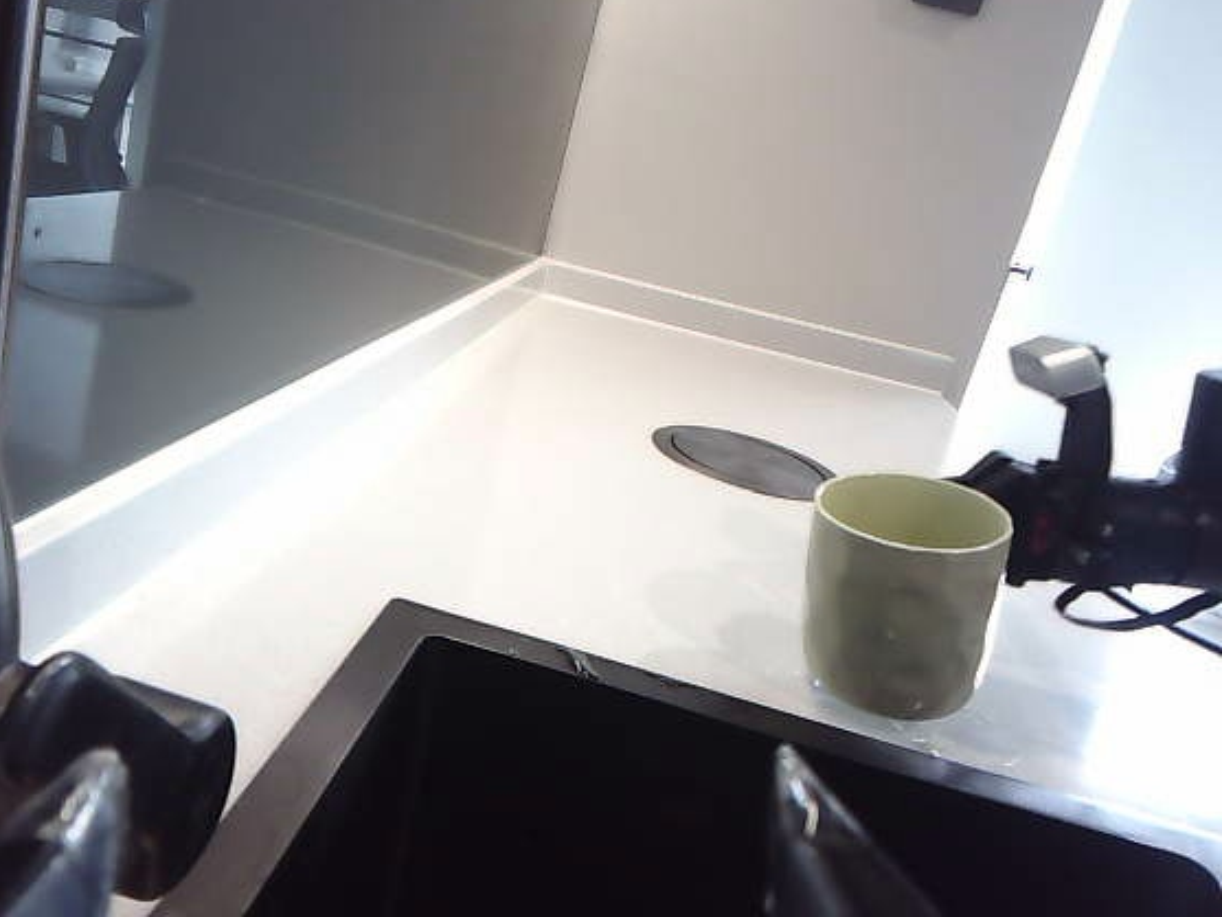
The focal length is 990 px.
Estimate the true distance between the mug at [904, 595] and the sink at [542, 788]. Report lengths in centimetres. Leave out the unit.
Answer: 18.8
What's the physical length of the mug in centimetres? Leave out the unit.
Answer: 12.2
